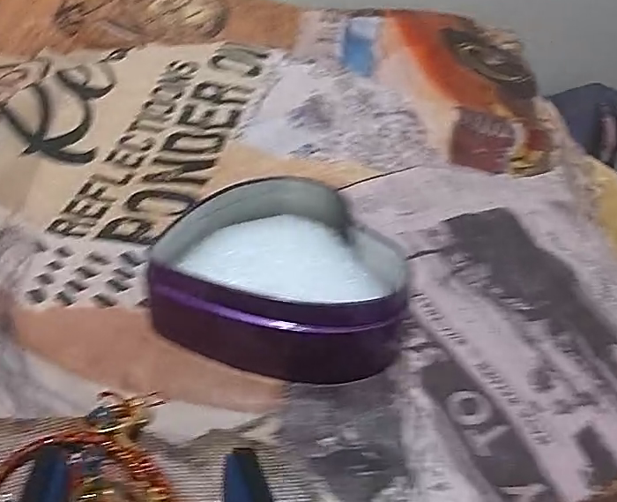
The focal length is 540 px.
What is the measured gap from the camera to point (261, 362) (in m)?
0.19

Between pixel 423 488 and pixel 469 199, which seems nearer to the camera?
pixel 423 488

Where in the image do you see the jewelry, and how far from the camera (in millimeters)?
(113, 499), 145 millimeters

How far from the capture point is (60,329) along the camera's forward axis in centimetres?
20.0

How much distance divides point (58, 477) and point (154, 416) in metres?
0.09

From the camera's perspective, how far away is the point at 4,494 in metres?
0.13

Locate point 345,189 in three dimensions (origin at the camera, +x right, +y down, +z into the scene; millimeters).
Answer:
(22, -36, 317)

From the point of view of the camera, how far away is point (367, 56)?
2.296 feet

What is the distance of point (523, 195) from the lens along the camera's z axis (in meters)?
0.35

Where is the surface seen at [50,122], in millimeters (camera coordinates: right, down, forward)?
(-171, -94, 339)

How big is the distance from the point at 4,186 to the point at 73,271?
83 millimetres

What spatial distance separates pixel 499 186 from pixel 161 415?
0.28m

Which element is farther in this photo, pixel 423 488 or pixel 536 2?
pixel 536 2

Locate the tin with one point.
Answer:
(278, 295)

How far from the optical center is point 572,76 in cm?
146.8

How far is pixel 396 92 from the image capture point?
465 millimetres

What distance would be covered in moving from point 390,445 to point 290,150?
219mm

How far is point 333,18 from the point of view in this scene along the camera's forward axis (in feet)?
2.64
